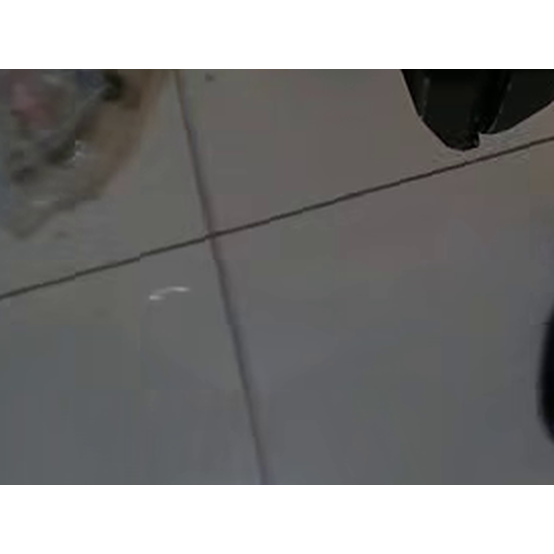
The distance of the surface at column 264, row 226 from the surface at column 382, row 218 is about 93 millimetres.
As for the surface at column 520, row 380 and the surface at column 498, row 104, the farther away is the surface at column 520, row 380.
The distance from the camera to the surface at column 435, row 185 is 630 millimetres.
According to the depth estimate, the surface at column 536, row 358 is 615 millimetres from the camera.
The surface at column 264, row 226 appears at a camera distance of 655 millimetres.
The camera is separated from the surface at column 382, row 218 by 640 millimetres.
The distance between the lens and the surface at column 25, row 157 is 692 millimetres.
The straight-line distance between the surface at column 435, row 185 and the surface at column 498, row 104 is 554 millimetres.
